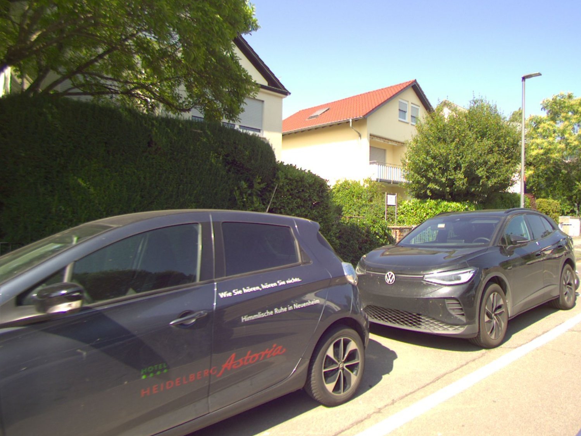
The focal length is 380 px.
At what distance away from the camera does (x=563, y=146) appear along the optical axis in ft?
84.0

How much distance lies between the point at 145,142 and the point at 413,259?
4.85 m

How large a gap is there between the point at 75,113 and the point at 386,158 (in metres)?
21.4

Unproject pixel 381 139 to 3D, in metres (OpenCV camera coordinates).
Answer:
(5.55, -4.59, 23.21)

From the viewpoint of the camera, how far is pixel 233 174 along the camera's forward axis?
787 centimetres

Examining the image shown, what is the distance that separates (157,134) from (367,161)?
652 inches

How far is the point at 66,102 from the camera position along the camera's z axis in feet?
20.2

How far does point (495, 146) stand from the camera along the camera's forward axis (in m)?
14.4

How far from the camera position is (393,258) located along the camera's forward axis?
16.0 ft

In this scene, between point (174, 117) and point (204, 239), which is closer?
point (204, 239)

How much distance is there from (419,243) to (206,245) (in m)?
3.86

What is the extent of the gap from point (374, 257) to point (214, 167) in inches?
150

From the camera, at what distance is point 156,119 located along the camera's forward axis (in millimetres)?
6983

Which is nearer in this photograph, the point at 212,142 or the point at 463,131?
the point at 212,142

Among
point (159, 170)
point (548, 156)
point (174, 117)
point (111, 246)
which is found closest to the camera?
point (111, 246)

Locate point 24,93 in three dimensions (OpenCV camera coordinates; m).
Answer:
(-4.08, -1.84, 6.06)

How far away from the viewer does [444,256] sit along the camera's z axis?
4.49m

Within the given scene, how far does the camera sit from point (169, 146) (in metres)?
7.02

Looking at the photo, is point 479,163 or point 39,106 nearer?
point 39,106

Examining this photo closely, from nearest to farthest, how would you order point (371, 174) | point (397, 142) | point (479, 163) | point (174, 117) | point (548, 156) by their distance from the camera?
point (174, 117) < point (479, 163) < point (371, 174) < point (397, 142) < point (548, 156)

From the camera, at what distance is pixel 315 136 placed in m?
25.0

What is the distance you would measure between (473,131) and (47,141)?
1537 cm

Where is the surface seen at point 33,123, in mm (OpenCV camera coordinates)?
(-3774, -1346, 5803)
